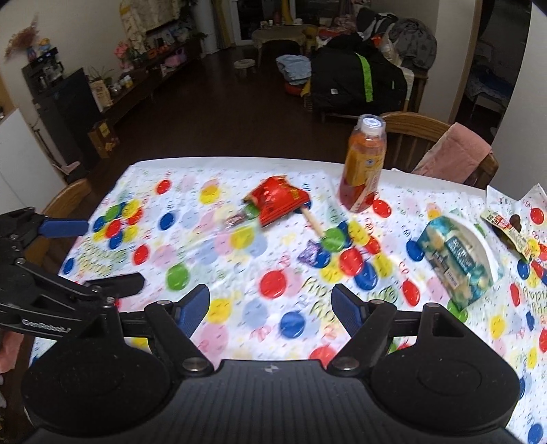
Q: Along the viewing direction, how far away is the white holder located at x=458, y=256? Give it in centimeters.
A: 32cm.
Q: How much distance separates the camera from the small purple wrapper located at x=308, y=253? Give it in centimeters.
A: 42cm.
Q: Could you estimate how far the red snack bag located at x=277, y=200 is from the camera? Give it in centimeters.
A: 44cm.
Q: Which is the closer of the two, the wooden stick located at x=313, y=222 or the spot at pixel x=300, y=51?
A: The wooden stick located at x=313, y=222.
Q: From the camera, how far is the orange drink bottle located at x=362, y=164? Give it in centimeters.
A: 38cm.
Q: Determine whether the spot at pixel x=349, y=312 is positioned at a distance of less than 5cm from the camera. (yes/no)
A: No.
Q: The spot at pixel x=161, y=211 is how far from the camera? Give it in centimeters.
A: 51cm.
